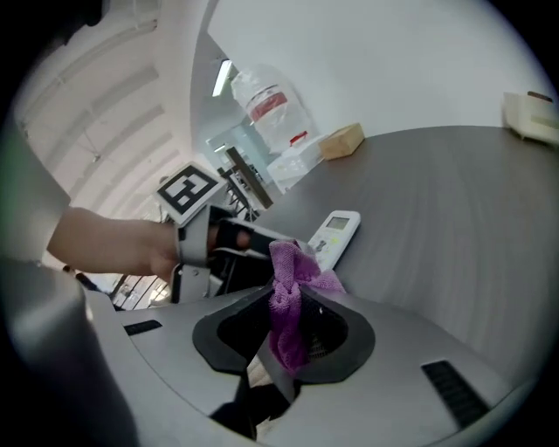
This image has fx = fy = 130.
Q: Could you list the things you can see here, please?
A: I can see a gripper, a cloth, a remote control, a clear plastic bottle, a tan block, a table, a black-and-white square marker and a person's arm.
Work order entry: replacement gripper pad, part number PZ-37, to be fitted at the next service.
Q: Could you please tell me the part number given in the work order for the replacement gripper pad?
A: PZ-37
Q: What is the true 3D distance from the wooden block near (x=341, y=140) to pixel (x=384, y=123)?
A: approximately 25.8 centimetres
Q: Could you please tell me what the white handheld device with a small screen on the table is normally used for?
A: It looks like a remote control, which is normally used to operate an appliance such as an air conditioner from a distance.
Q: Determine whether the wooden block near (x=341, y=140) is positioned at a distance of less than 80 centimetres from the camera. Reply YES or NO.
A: YES
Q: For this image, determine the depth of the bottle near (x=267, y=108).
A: approximately 46.8 centimetres
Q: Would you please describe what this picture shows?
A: A gripper holds a purple cloth beside a grey table, with a person's arm at the left and a few items on the tabletop, in a bright room.
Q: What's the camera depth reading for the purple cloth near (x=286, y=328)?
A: approximately 9.1 centimetres
